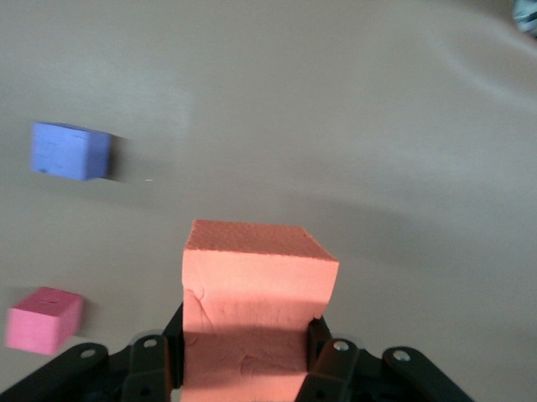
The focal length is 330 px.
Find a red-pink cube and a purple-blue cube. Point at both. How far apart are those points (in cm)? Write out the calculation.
Red-pink cube: at (44, 318), depth ≈ 42.0 cm
Purple-blue cube: at (71, 151), depth ≈ 37.8 cm
Difference in the image plane ≈ 22.0 cm
Depth difference = 42.0 − 37.8 = 4.2 cm
Distance = √(difference in the image plane² + depth difference²) = √(22.0² + 4.2²) = 22.4 cm
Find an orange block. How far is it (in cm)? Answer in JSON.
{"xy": [256, 284], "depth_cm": 12.1}
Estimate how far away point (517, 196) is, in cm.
47.0
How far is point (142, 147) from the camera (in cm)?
43.6
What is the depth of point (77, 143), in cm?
37.7
